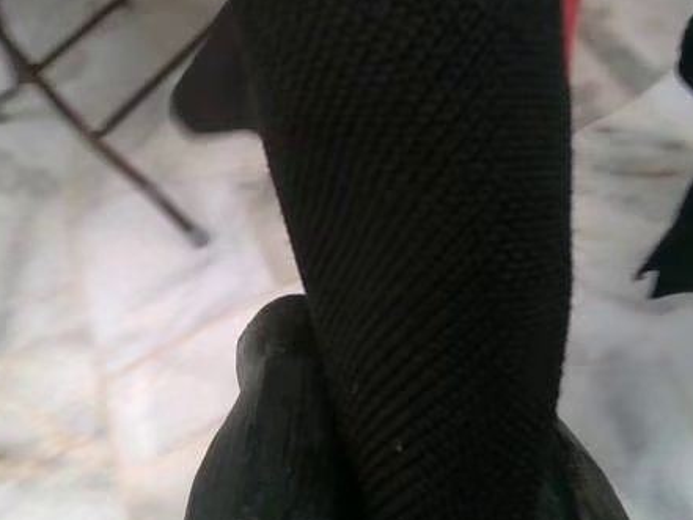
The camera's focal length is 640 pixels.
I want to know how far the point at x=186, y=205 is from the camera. 1.043 meters.
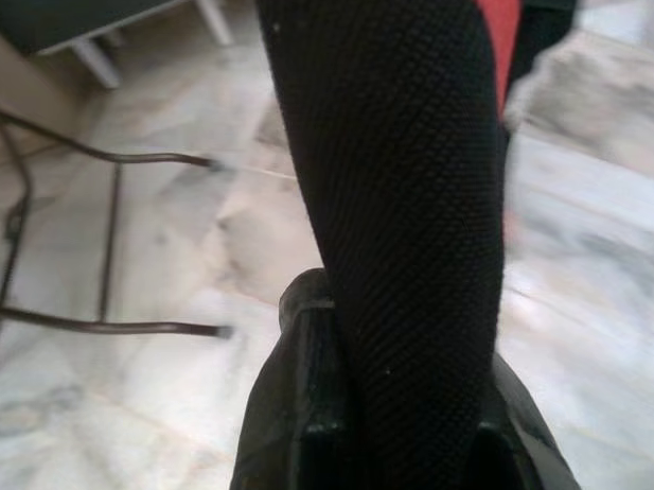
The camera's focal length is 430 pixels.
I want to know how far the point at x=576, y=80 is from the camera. 0.944 meters.
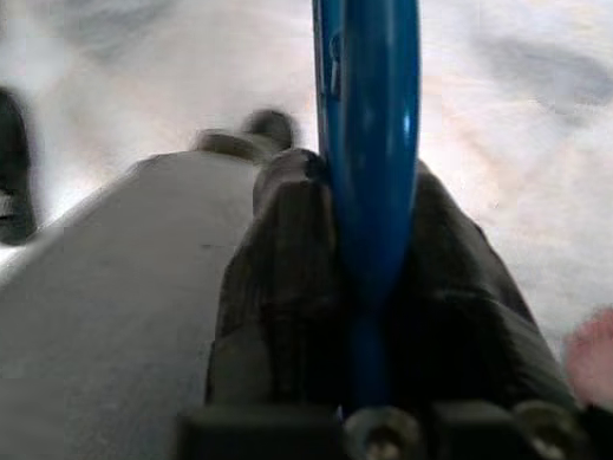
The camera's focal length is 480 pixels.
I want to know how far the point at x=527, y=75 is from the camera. 0.560 meters.
